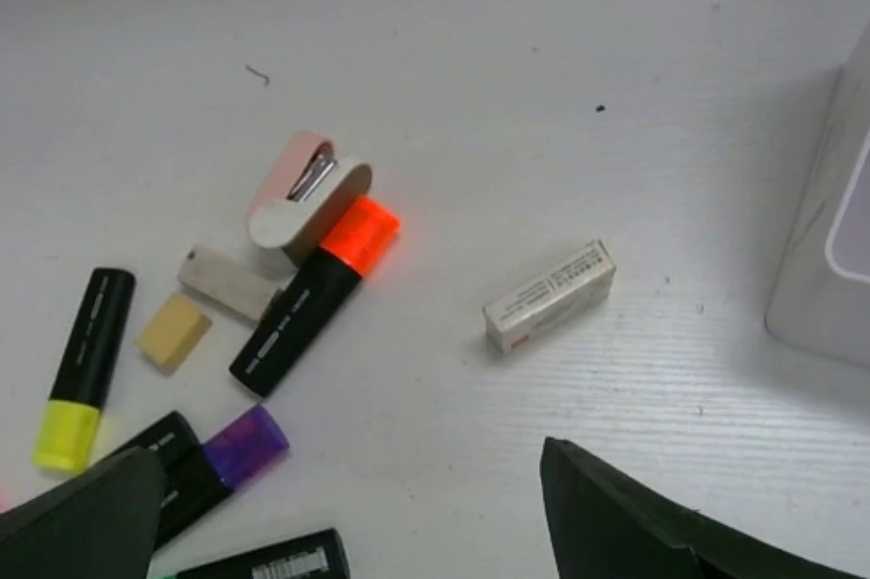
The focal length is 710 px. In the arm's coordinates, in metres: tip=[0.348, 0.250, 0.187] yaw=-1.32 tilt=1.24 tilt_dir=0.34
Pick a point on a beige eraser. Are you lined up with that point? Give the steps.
Beige eraser: pixel (179, 326)
Going straight down, the gripper lands at: (457, 542)
Offset right in the picture ≈ -0.127 m
Offset up in the picture ≈ 0.105 m
Picture right, in the arm's axes = (cos(yaw), sin(yaw)) = (cos(-1.32), sin(-1.32)) = (0.248, -0.969)
Picture up, in the arm's axes = (-sin(yaw), cos(yaw)) = (0.969, 0.248)
Move = offset right × picture right + offset up × picture up = -0.127 × (0.248, -0.969) + 0.105 × (0.969, 0.248) = (0.070, 0.149) m
New position = tip + move = (0.348, 0.250) + (0.070, 0.149) = (0.418, 0.399) m
Length of the move = √(0.070² + 0.149²) = 0.165 m
Lined up (within 0.02 m)? 0.165 ≥ 0.02, so no
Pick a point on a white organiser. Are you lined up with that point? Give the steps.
White organiser: pixel (858, 295)
Going straight down, the gripper lands at: (457, 542)
Offset right in the picture ≈ 0.144 m
Offset up in the picture ≈ 0.066 m
Picture right, in the arm's axes = (cos(yaw), sin(yaw)) = (cos(-1.32), sin(-1.32)) = (0.248, -0.969)
Picture up, in the arm's axes = (-sin(yaw), cos(yaw)) = (0.969, 0.248)
Move = offset right × picture right + offset up × picture up = 0.144 × (0.248, -0.969) + 0.066 × (0.969, 0.248) = (0.100, -0.123) m
New position = tip + move = (0.348, 0.250) + (0.100, -0.123) = (0.448, 0.127) m
Length of the move = √(0.100² + (-0.123)²) = 0.159 m
Lined up (within 0.02 m)? 0.159 ≥ 0.02, so no
